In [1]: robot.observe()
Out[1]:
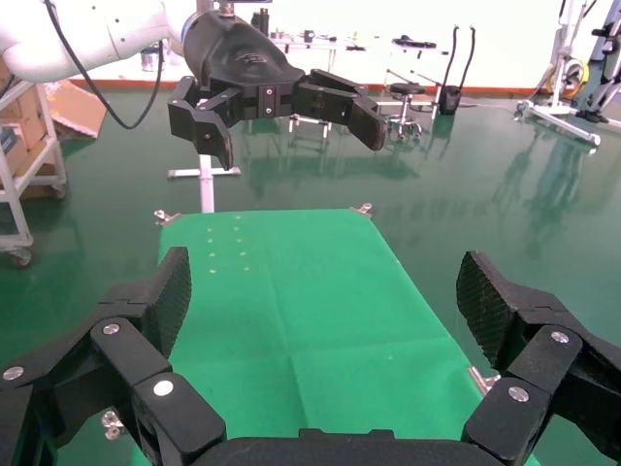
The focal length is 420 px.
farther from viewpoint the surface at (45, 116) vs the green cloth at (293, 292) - the surface at (45, 116)
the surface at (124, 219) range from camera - 2.28 m
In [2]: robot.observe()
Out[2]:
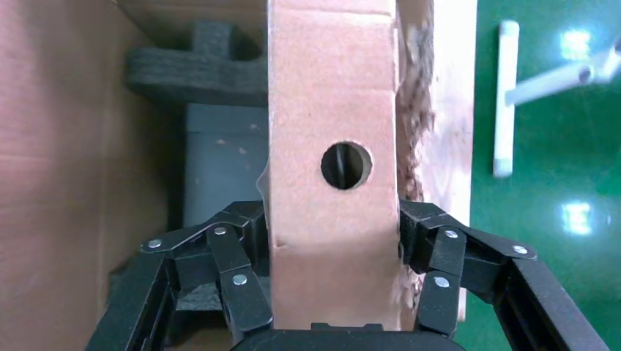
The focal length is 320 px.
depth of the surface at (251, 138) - 0.42 m
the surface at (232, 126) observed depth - 0.42 m
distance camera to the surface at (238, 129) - 0.42 m
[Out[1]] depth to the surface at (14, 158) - 1.79 m
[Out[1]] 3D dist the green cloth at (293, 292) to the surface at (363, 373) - 0.26 m
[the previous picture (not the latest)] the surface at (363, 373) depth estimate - 0.77 m
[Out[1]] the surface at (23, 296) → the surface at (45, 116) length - 1.00 m
